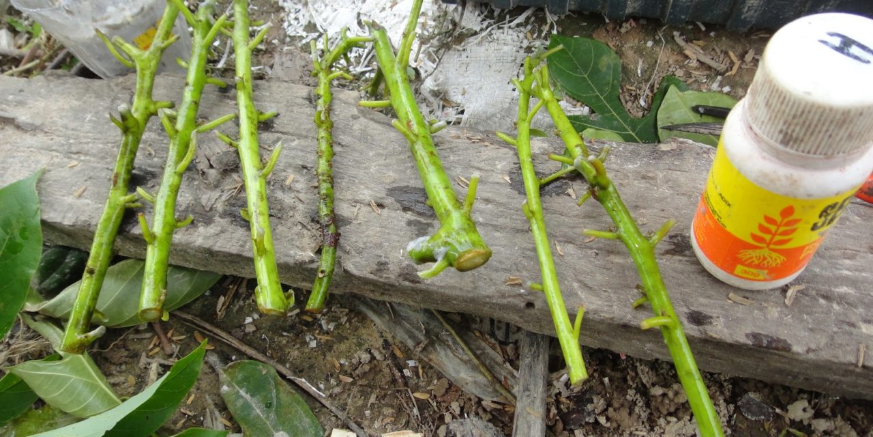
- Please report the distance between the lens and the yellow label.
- 32.7 centimeters
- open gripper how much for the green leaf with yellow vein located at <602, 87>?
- 5.0 centimeters
